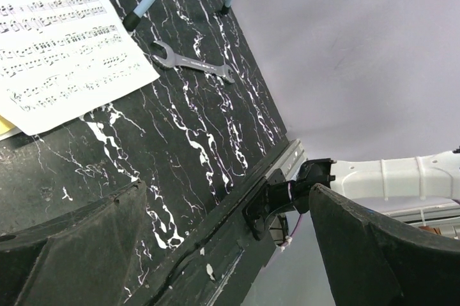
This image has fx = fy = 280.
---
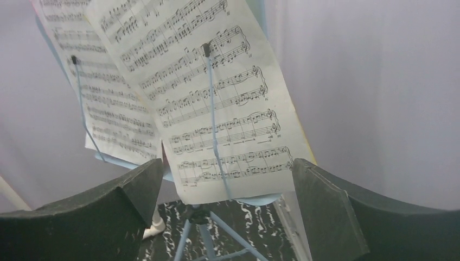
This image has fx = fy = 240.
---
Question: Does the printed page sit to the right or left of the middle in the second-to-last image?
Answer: left

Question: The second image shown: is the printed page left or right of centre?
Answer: left

